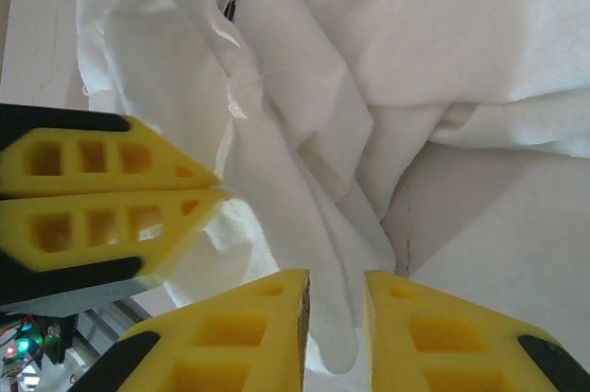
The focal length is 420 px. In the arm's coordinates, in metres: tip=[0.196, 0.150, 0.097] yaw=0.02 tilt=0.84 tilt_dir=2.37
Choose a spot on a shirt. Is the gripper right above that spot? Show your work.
Shirt: pixel (333, 205)
Spot straight below the gripper: (473, 242)
Offset right in the image ≈ -0.039 m
Offset up in the image ≈ 0.015 m
Image right, in the arm's axes = (cos(yaw), sin(yaw)) = (cos(0.02), sin(0.02)) = (1.000, 0.020)
Image up, in the arm's axes = (-sin(yaw), cos(yaw)) = (-0.020, 1.000)
Move = offset right * image right + offset up * image up = -0.039 * (1.000, 0.020) + 0.015 * (-0.020, 1.000) = (-0.039, 0.014) m
Goal = tip + move = (0.196, 0.150) + (-0.039, 0.014) = (0.157, 0.164) m
Distance to move = sqrt((-0.039)^2 + 0.014^2) = 0.041 m
Lined up (within 0.02 m)? 0.041 >= 0.02, so no
